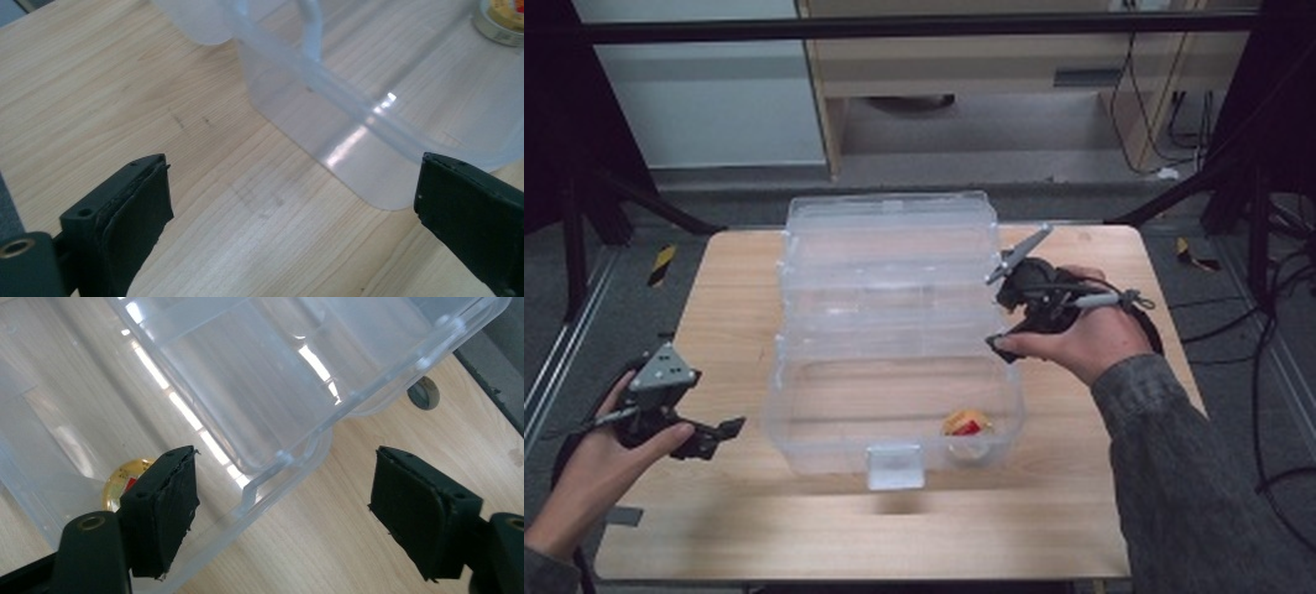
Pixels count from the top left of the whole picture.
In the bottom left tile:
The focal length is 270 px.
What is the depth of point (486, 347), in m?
1.22
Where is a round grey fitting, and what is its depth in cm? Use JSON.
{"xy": [424, 392], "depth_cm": 35.0}
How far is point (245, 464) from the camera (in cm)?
28.1
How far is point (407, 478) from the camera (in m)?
0.08
